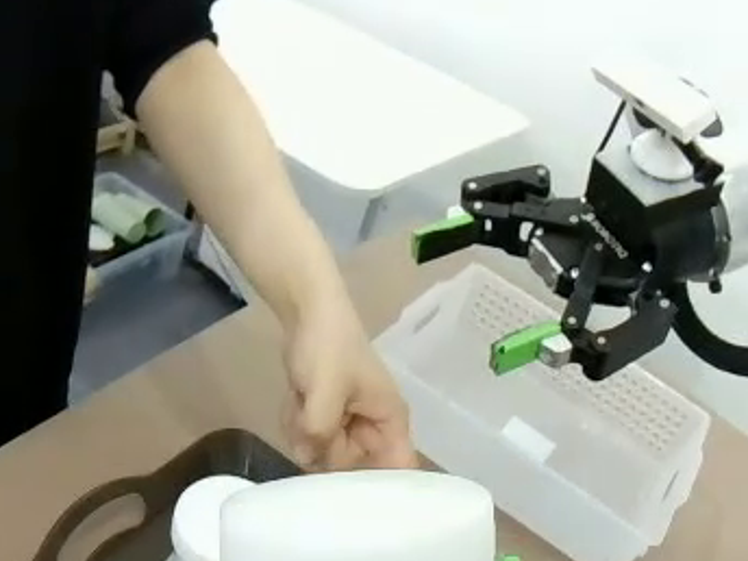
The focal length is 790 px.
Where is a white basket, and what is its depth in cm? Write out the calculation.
Location: (588, 462)
Opposite edges: (401, 318), (675, 510)
Span in pixels = √((675 − 401)² + (510 − 318)²) = 335 px
Actual span ≈ 29.2 cm
Depth = focal length × actual span ÷ span in pixels = 790 × 29.2 ÷ 335 = 68.9 cm
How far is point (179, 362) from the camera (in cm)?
68.5
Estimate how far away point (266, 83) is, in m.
1.20
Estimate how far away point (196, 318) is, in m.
1.95
